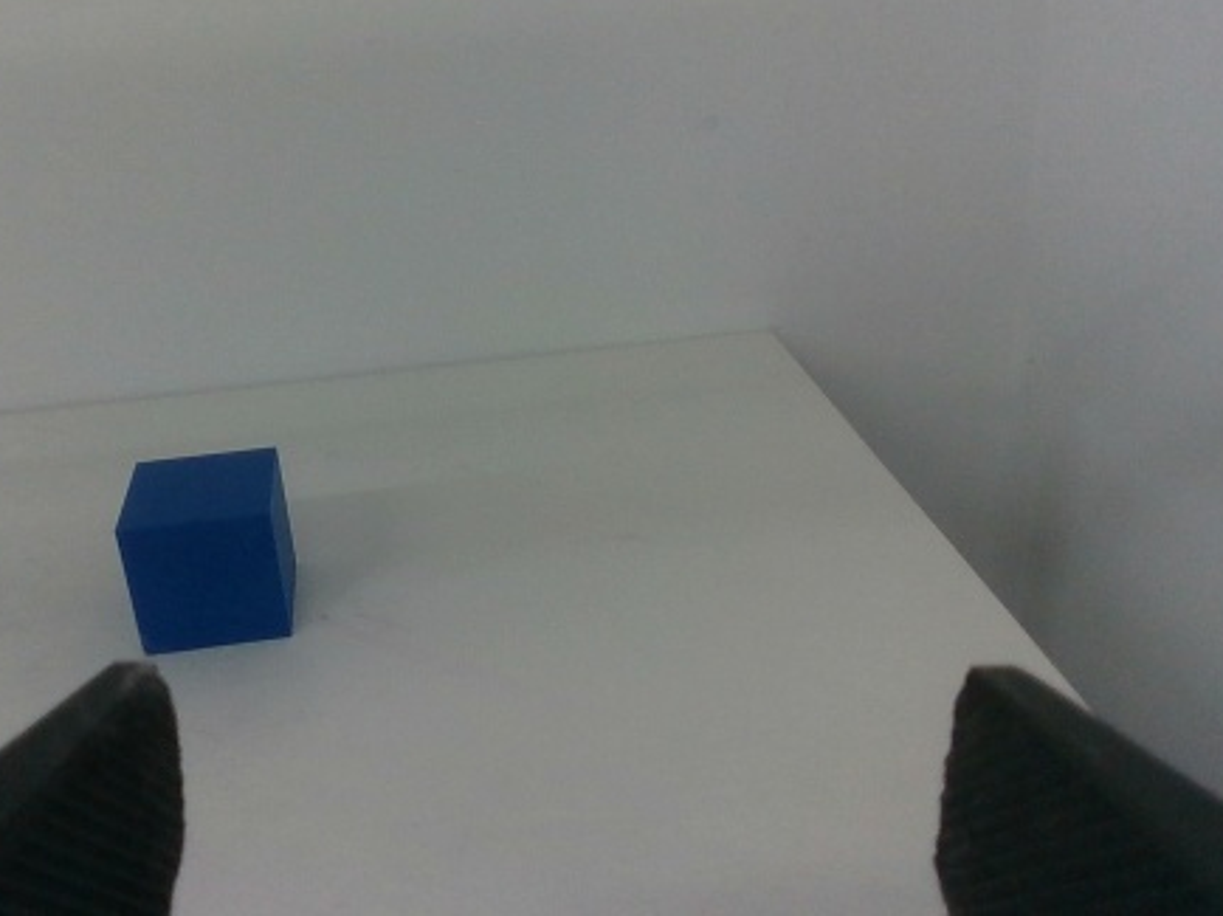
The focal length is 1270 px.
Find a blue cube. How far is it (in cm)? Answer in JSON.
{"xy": [201, 522], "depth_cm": 42.8}
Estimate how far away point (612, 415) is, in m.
0.601
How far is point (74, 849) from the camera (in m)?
0.093
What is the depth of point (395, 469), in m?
0.568
